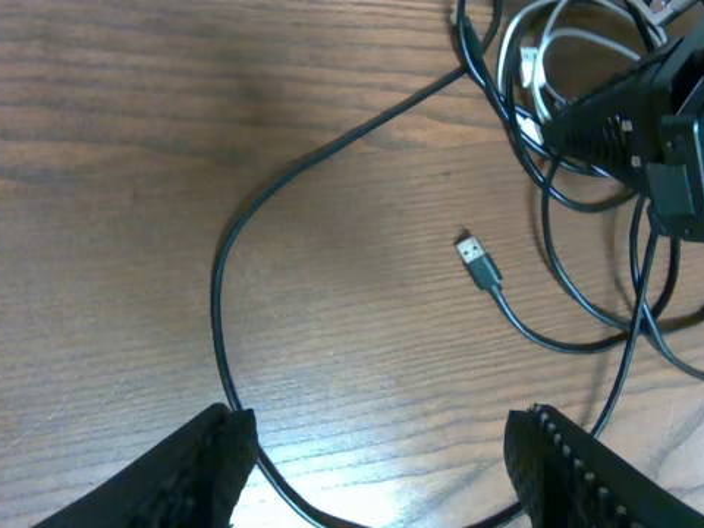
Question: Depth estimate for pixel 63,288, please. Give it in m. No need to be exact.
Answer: 0.22 meters

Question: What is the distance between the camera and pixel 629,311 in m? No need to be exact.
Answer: 0.29 meters

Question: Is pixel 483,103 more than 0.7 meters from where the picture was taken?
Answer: No

